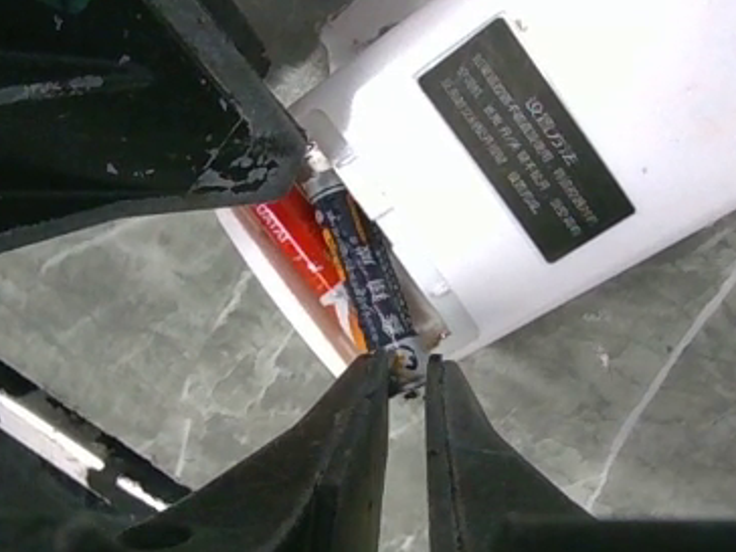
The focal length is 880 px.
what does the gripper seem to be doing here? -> putting in or taking out a battery
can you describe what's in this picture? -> a white remote-like device lies on a grey marbled surface with its battery compartment open, showing a red and orange battery next to a dark one. dark gripper jaws are at the end of the dark battery, and another black object covers part of the left side. there's also a dark label with light chinese writing on the white casing.
am i right that the red-orange battery at column 298, row 239 is further from camera than the spot at column 401, row 96
True or false? -> True
For this image, determine the depth of the dark battery at column 358, row 265. -> ~15.4 centimeters
How far is the spot at column 158, row 401 located from the red-orange battery at column 298, row 239? -> ~6.6 centimeters
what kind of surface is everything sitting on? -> it's a grey, marble-looking surface with pale veins.
Identify whichever of the spot at column 158, row 401 and the spot at column 573, row 130 lies farther from the camera. -> The spot at column 158, row 401
